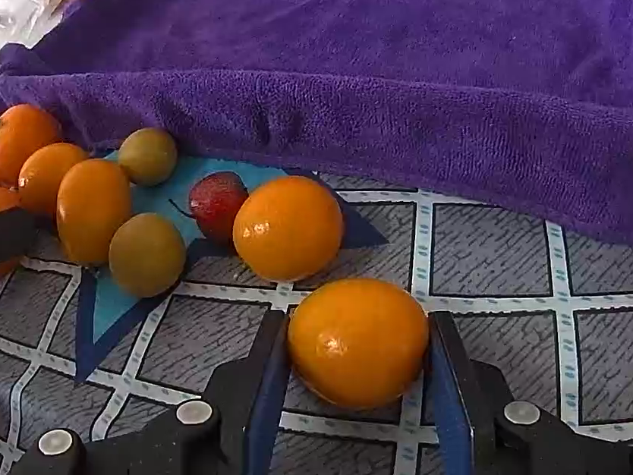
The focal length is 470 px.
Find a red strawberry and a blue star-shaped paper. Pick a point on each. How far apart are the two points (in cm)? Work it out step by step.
Red strawberry: at (215, 200), depth ≈ 14.7 cm
Blue star-shaped paper: at (110, 313), depth ≈ 14.2 cm
Gap in the image plane ≈ 5.5 cm
Depth gap = 14.7 - 14.2 = 0.5 cm
Distance = √(gap in the image plane² + depth gap²) = √(5.5² + 0.5²) = 5.5 cm
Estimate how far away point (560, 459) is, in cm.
6.1
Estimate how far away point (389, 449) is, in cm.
10.6
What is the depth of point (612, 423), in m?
0.100
